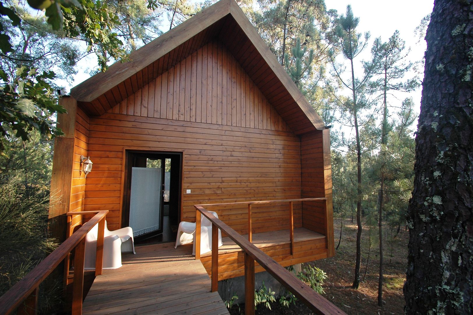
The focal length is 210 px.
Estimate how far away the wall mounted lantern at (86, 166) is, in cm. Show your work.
Edges: (86, 156), (85, 177)
Physical size ≈ 33.1 cm
Apparent size = √((86 − 85)² + (177 − 156)²) = 21 px
Distance from the camera = focal length × physical size / apparent size = 210 × 33.1 / 21 = 331.0 cm
